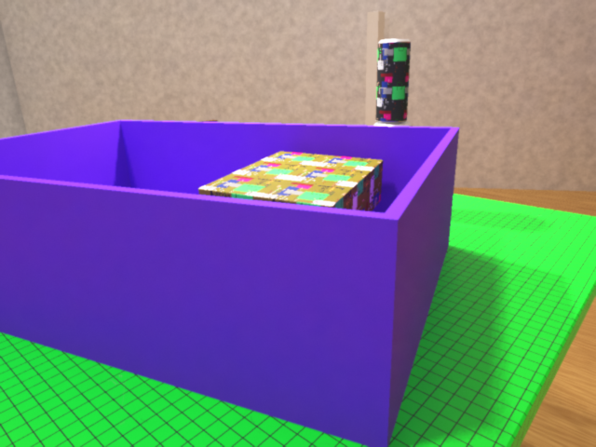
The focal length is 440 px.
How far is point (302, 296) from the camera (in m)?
0.292
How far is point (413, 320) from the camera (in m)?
0.365
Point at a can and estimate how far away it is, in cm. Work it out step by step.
Location: (393, 81)
Edge pixels: (377, 81), (408, 81)
Size in pixels = 408 - 377 = 31 px
Real size ≈ 5.0 cm
Distance = focal length × real size / size in pixels = 440 × 5.0 / 31 = 71.0 cm
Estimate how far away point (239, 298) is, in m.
0.314
